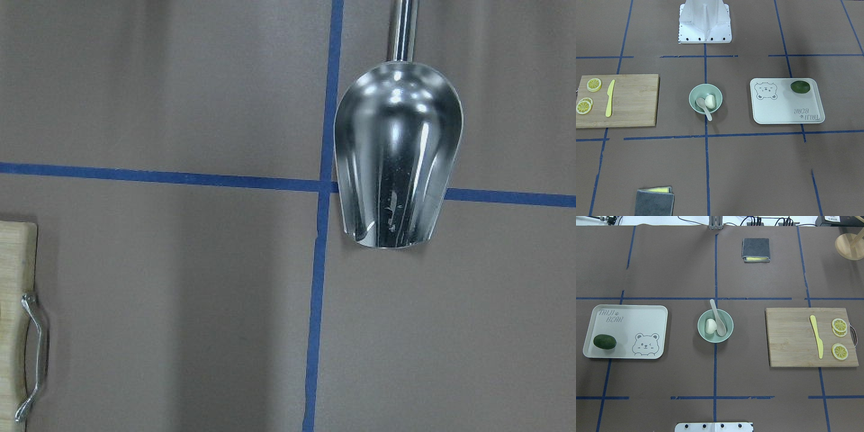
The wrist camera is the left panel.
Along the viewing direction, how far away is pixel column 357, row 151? 0.334m
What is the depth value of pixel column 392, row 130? 0.326m
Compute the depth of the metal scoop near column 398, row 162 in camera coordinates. 0.329m
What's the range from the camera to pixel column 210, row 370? 0.371m
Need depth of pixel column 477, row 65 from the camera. 0.351m
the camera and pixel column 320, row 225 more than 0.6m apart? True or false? false
